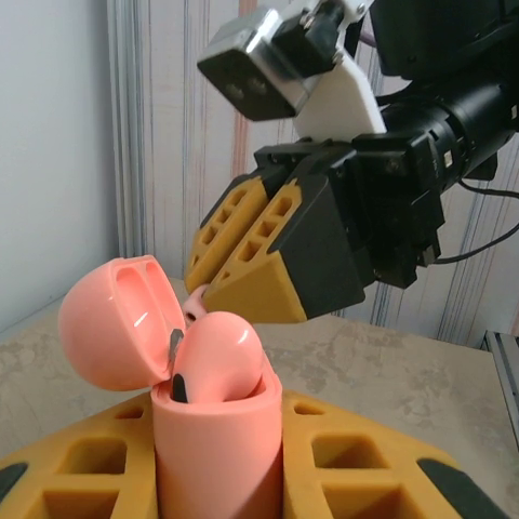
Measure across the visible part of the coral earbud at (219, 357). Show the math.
Actual size ≈ 1.6 cm
Opposite edges: (175, 357), (264, 357)
Size in the image = 264 - 175 = 89 px
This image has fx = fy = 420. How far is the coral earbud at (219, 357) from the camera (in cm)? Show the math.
Distance from the camera = focal length · actual size / size in the image = 420 · 1.6 / 89 = 7.6 cm
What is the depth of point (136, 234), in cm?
96.2
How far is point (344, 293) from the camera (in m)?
0.18
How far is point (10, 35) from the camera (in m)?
0.67
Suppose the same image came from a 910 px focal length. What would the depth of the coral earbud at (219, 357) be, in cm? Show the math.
Distance from the camera = focal length · actual size / size in the image = 910 · 1.6 / 89 = 16.4 cm
